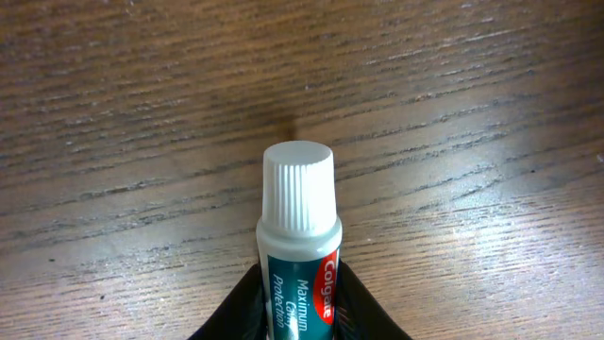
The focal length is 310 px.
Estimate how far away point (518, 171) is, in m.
0.09
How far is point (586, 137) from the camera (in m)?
0.09
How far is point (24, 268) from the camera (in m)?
0.09
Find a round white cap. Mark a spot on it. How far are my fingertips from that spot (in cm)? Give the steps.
Where the fingertips would meet: pixel (299, 279), depth: about 9.5 cm
Round white cap: pixel (298, 194), depth: about 6.6 cm
Forward = object depth - fingertip depth = 6.6 - 9.5 = -2.9 cm
Right of the fingertips: about 0.0 cm
Down from the fingertips: about -2.9 cm
Straight-line distance = sqrt(forward^2 + right^2 + down^2) = sqrt((-2.9)^2 + 0.0^2 + (-2.9)^2) = 4.1 cm
